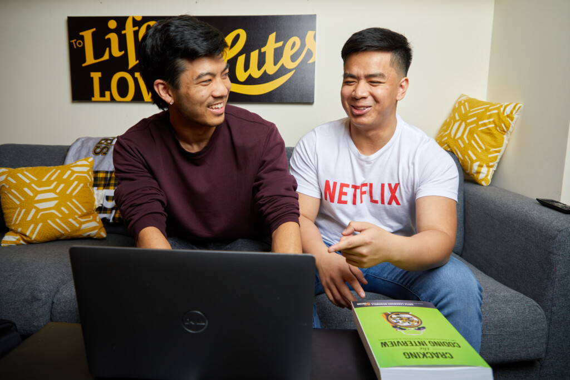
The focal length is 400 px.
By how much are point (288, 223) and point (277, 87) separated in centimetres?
114

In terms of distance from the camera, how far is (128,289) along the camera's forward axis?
1.93ft

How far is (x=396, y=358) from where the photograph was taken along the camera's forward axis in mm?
617

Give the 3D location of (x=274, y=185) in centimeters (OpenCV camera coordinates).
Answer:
(-3, -1, 126)

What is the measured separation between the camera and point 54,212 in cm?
167

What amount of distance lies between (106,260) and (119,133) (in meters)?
1.86

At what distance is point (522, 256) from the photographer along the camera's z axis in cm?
131

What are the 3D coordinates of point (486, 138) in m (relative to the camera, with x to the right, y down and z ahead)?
(0.89, -0.23, 1.76)

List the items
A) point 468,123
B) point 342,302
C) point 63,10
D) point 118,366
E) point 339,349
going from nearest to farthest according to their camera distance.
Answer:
1. point 118,366
2. point 339,349
3. point 342,302
4. point 468,123
5. point 63,10

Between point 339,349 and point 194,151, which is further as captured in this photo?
point 194,151

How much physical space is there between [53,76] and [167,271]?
7.06 feet

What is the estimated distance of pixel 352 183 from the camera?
138cm

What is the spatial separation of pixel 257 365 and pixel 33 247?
143 centimetres

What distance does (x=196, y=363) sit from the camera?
61 cm

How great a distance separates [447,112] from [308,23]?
2.82 ft

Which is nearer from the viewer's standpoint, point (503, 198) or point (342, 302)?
point (342, 302)

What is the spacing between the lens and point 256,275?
1.88 ft

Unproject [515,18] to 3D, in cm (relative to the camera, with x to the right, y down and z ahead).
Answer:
(103, -77, 178)

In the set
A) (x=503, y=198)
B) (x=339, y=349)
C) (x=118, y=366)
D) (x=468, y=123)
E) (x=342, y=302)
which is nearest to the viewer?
(x=118, y=366)

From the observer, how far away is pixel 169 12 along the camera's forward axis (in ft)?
6.94

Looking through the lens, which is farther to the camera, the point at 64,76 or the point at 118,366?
the point at 64,76

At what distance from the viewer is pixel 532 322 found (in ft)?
3.93

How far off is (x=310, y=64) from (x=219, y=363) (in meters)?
1.75
